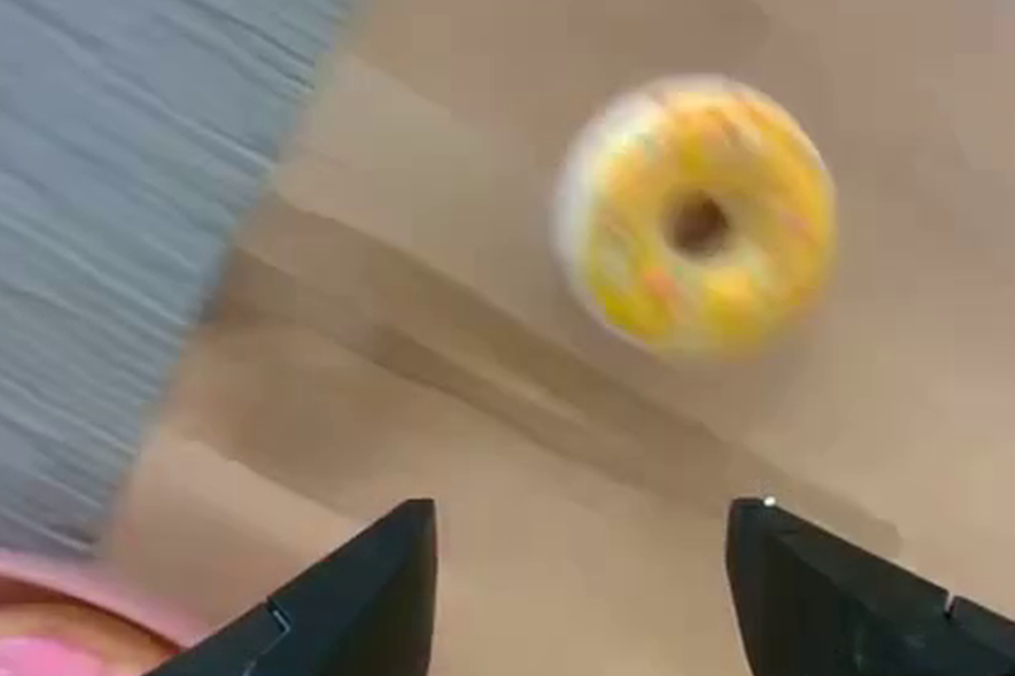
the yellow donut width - 4.9 cm
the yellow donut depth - 14.0 cm
